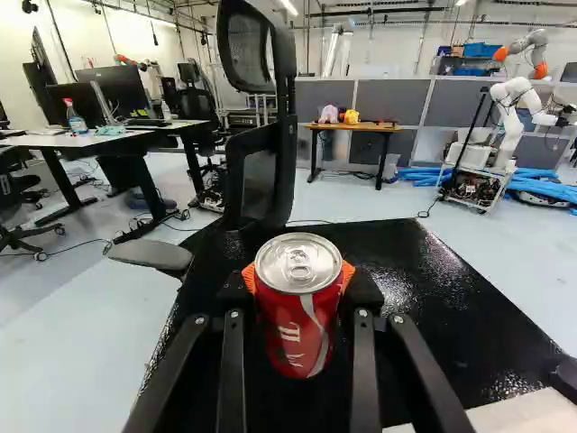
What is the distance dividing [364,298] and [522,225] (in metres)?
2.806

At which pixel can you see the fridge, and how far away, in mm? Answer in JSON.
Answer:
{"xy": [389, 270], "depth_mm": 354}

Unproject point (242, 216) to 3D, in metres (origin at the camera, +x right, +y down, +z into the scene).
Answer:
(-0.148, -0.027, 0.578)

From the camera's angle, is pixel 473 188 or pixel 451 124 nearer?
pixel 473 188

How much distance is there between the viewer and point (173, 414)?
89mm

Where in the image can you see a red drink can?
(296, 311)

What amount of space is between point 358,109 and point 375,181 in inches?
37.33

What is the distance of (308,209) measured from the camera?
7.445ft

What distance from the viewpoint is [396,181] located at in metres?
2.941

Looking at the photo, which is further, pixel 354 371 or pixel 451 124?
pixel 451 124

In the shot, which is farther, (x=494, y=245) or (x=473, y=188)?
(x=473, y=188)

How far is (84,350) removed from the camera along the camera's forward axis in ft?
3.258

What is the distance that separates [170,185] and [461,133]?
3.322m

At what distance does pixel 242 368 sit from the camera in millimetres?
98

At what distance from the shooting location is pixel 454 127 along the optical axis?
102.04 inches

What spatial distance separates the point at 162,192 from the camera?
2.564 meters

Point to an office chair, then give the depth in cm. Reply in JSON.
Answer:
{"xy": [256, 161], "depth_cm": 57.1}

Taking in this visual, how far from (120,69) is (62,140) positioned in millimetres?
664

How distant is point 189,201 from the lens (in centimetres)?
234.8

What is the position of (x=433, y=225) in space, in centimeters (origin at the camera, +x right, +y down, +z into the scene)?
(127.6, -1.0, 202.0)
